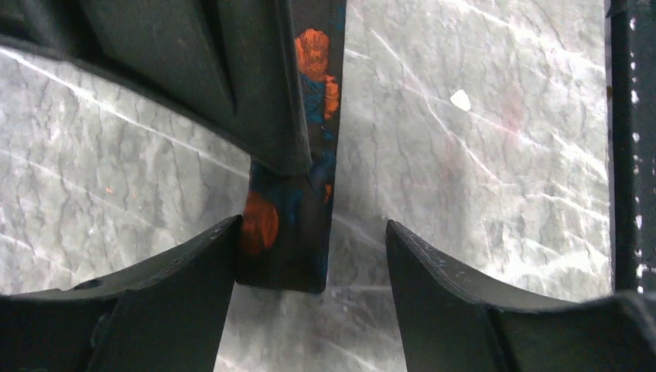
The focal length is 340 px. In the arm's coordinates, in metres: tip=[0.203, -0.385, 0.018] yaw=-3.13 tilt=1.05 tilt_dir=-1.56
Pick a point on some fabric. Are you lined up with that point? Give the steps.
Fabric: at (288, 211)
Spot straight below the gripper: (313, 227)
Gap right in the image ≈ -0.010 m
Gap up in the image ≈ 0.005 m
Image right, in the arm's axes = (cos(yaw), sin(yaw)) = (cos(-3.13), sin(-3.13)) = (-1.000, -0.012)
Image up, in the arm's axes = (-sin(yaw), cos(yaw)) = (0.012, -1.000)
Move = gap right × image right + gap up × image up = -0.010 × (-1.000, -0.012) + 0.005 × (0.012, -1.000) = (0.010, -0.005) m
New position = tip + move = (0.203, -0.385) + (0.010, -0.005) = (0.213, -0.390) m
Distance to move = √(0.010² + (-0.005)²) = 0.011 m
Lined up (within 0.02 m)? 0.011 < 0.02, so yes
